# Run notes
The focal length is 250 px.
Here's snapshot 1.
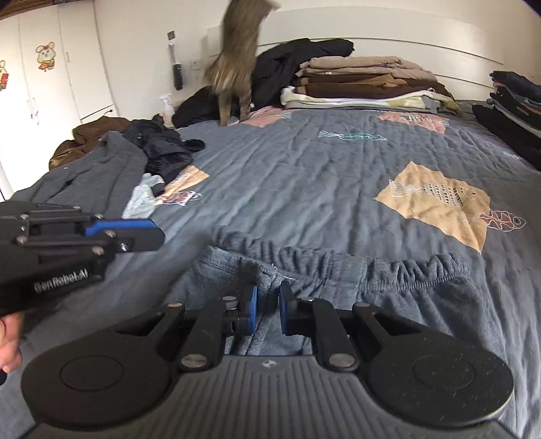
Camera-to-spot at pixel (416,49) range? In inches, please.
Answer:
33.1
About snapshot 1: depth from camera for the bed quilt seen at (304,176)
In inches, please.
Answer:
17.0
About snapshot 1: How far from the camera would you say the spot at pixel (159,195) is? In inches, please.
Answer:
17.7
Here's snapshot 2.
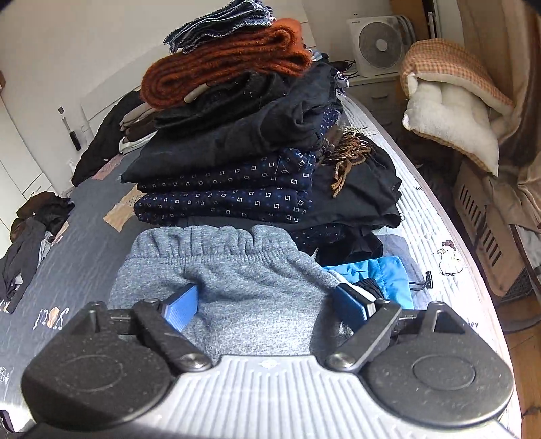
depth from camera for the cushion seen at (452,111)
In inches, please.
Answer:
19.5
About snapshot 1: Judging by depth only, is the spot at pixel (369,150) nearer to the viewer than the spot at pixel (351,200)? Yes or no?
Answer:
no
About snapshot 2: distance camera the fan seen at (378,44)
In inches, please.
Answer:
35.1
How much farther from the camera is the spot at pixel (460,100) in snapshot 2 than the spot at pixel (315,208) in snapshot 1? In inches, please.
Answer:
5.5
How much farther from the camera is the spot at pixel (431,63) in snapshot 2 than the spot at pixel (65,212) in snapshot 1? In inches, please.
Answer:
14.0
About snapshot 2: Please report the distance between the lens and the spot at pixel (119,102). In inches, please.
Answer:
44.6
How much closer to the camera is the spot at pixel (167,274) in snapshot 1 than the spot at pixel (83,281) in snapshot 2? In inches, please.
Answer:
8.1
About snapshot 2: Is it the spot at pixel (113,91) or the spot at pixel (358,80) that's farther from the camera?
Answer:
spot at pixel (113,91)
